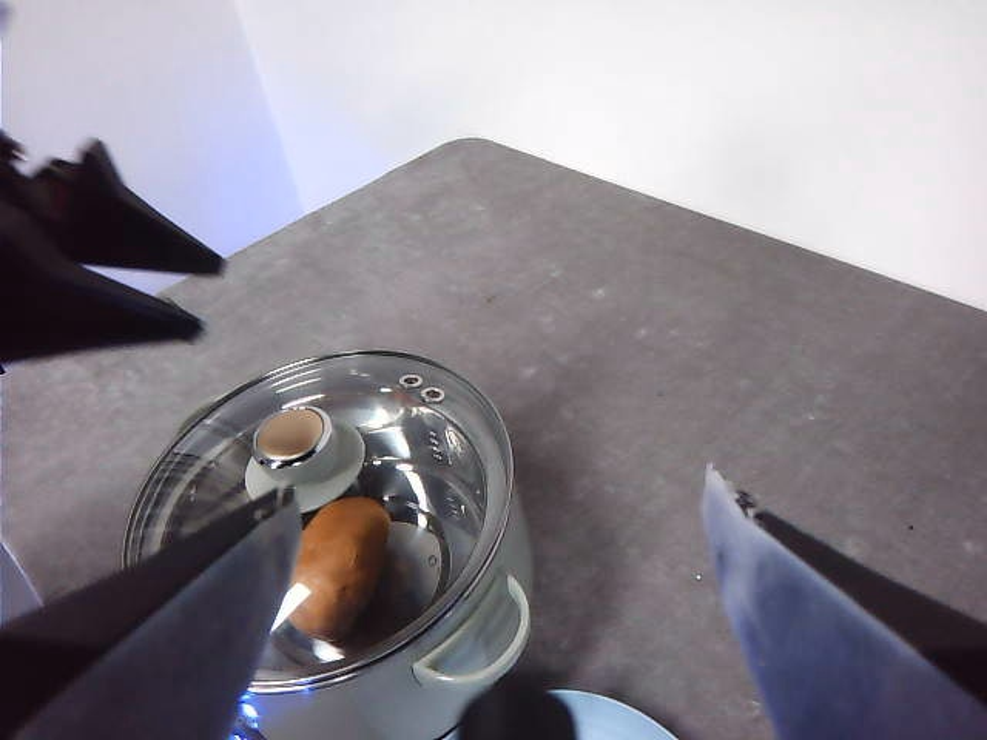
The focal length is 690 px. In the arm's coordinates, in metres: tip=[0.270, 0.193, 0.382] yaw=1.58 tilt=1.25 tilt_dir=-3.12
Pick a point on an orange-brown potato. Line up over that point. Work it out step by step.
Orange-brown potato: at (343, 560)
Where the gripper would land: below the picture
Offset right in the picture ≈ -0.110 m
Offset up in the picture ≈ 0.171 m
Picture right, in the arm's axes = (cos(yaw), sin(yaw)) = (cos(1.58), sin(1.58)) = (-0.009, 1.000)
Picture up, in the arm's axes = (-sin(yaw), cos(yaw)) = (-1.000, -0.009)
Move = offset right × picture right + offset up × picture up = -0.110 × (-0.009, 1.000) + 0.171 × (-1.000, -0.009) = (-0.170, -0.112) m
New position = tip + move = (0.270, 0.193) + (-0.170, -0.112) = (0.100, 0.081) m
Distance to move = √((-0.170)² + (-0.112)²) = 0.204 m
Lined up before the move (within 0.02 m)? 0.204 ≥ 0.02, so no
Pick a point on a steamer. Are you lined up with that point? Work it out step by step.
Steamer: at (464, 632)
Where the gripper would land: below the picture
Offset right in the picture ≈ -0.031 m
Offset up in the picture ≈ 0.112 m
Picture right, in the arm's axes = (cos(yaw), sin(yaw)) = (cos(1.58), sin(1.58)) = (-0.009, 1.000)
Picture up, in the arm's axes = (-sin(yaw), cos(yaw)) = (-1.000, -0.009)
Move = offset right × picture right + offset up × picture up = -0.031 × (-0.009, 1.000) + 0.112 × (-1.000, -0.009) = (-0.112, -0.032) m
New position = tip + move = (0.270, 0.193) + (-0.112, -0.032) = (0.158, 0.161) m
Distance to move = √((-0.112)² + (-0.032)²) = 0.116 m
Lined up (within 0.02 m)? 0.116 ≥ 0.02, so no
